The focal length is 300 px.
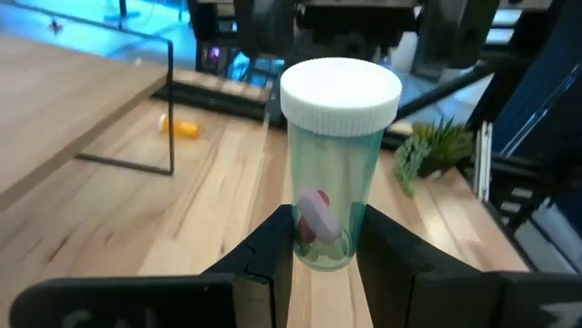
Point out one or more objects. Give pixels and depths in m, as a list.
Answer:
- teal bottle [329, 173]: 0.065 m

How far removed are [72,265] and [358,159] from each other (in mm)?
321

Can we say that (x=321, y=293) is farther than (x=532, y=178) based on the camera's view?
No

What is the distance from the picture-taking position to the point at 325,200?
7.1 centimetres

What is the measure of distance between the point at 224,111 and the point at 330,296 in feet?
1.357

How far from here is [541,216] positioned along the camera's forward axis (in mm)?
2197

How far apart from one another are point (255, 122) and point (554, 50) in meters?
2.928

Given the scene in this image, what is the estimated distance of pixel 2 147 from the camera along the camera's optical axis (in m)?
0.175

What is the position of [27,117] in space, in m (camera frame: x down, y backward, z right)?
(-0.035, -0.204, -0.186)

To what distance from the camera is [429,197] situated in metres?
0.514

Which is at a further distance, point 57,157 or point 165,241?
point 165,241

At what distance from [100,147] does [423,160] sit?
52.0cm

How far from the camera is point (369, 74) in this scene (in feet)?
0.205

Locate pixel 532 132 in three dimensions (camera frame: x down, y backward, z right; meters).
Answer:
(-0.290, -2.467, 2.018)

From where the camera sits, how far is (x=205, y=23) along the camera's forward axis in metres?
0.165

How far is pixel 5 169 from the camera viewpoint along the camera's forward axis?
16.2 centimetres

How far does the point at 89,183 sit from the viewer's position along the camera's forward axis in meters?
0.362
